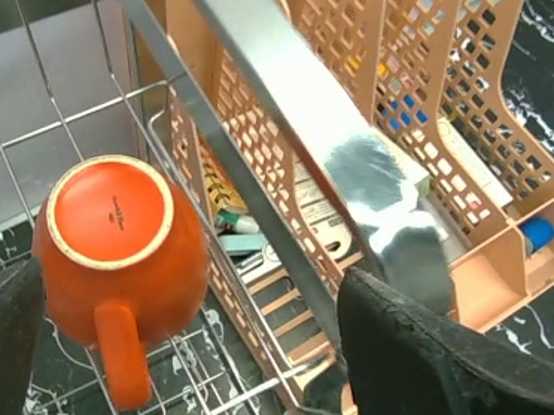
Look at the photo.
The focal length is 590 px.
### Which lateral direction should the orange cup be displaced in so that it is horizontally centred in the frame, the camera remaining stationary?
right

### Is the orange cup narrow enough relative to a 12 centimeters gripper opening? Write 1 for yes and 0 for no.
1

